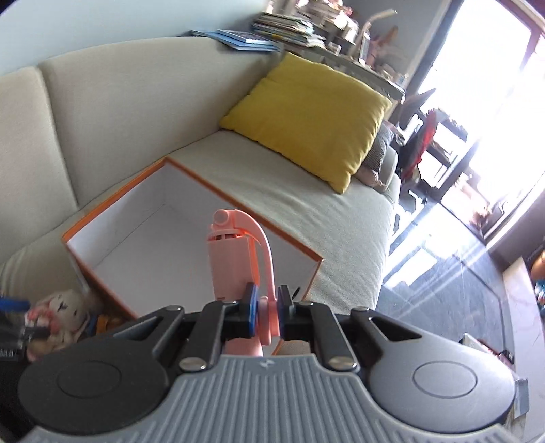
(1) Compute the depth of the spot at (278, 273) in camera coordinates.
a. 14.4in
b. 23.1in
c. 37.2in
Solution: a. 14.4in
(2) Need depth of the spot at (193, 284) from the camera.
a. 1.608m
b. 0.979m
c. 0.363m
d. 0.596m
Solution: c. 0.363m
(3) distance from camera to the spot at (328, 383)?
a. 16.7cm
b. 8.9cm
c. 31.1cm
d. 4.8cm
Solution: d. 4.8cm
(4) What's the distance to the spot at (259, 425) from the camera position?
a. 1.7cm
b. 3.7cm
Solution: b. 3.7cm
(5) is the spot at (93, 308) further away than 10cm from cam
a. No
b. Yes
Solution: b. Yes
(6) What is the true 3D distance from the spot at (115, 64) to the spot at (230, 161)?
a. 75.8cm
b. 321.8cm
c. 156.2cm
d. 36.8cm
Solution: d. 36.8cm
